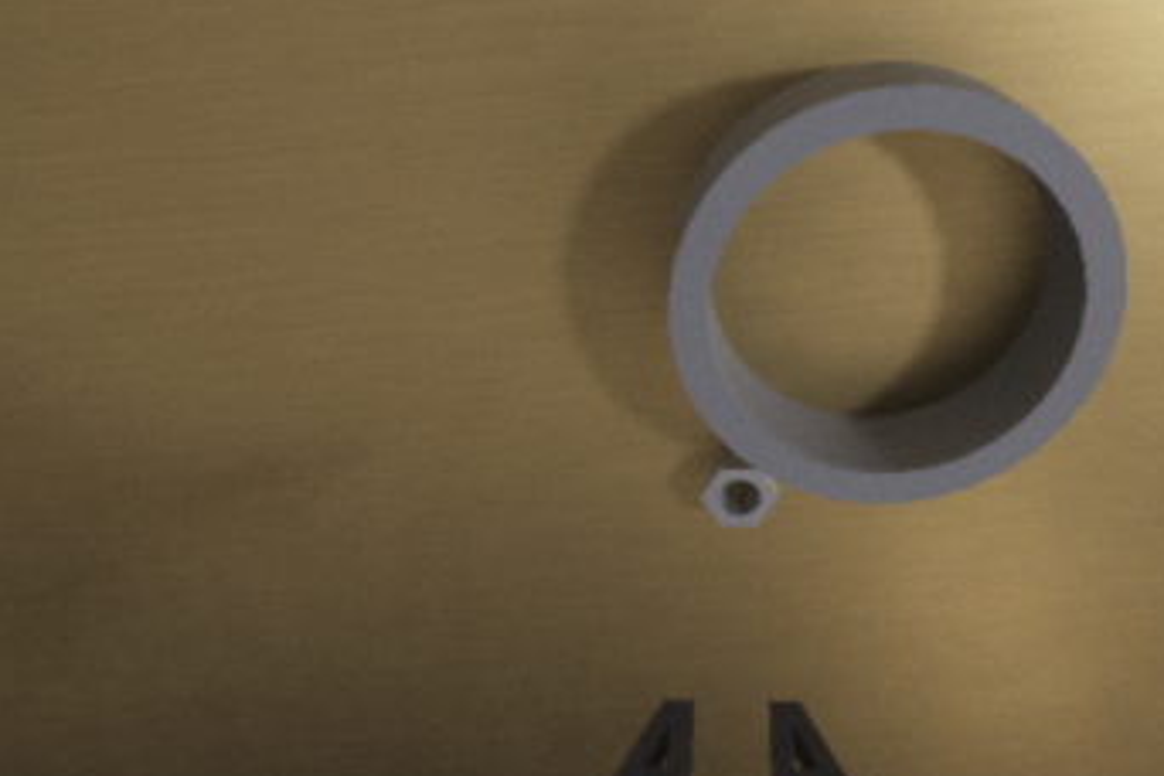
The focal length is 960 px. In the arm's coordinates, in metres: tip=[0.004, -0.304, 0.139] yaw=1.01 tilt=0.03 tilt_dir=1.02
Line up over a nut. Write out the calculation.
Nut: at (736, 502)
Where the gripper would land: (722, 398)
Offset right in the image ≈ 0.004 m
Offset up in the image ≈ -0.027 m
Image right, in the arm's axes = (cos(yaw), sin(yaw)) = (cos(1.01), sin(1.01)) = (0.532, 0.847)
Image up, in the arm's axes = (-sin(yaw), cos(yaw)) = (-0.847, 0.532)
Move = offset right × image right + offset up × image up = 0.004 × (0.532, 0.847) + (-0.027) × (-0.847, 0.532) = (0.025, -0.011) m
New position = tip + move = (0.004, -0.304) + (0.025, -0.011) = (0.029, -0.315) m
Distance to move = √(0.025² + (-0.011)²) = 0.027 m
Lined up before moving (within 0.02 m)? 0.027 ≥ 0.02, so no
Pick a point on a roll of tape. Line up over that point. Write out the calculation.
Roll of tape: at (961, 420)
Where the gripper would land: (722, 398)
Offset right in the image ≈ 0.054 m
Offset up in the image ≈ 0.000 m
Image right, in the arm's axes = (cos(yaw), sin(yaw)) = (cos(1.01), sin(1.01)) = (0.532, 0.847)
Image up, in the arm's axes = (-sin(yaw), cos(yaw)) = (-0.847, 0.532)
Move = offset right × image right + offset up × image up = 0.054 × (0.532, 0.847) + 0.000 × (-0.847, 0.532) = (0.029, 0.046) m
New position = tip + move = (0.004, -0.304) + (0.029, 0.046) = (0.033, -0.258) m
Distance to move = √(0.029² + 0.046²) = 0.054 m
Lined up before moving (within 0.02 m)? 0.054 ≥ 0.02, so no
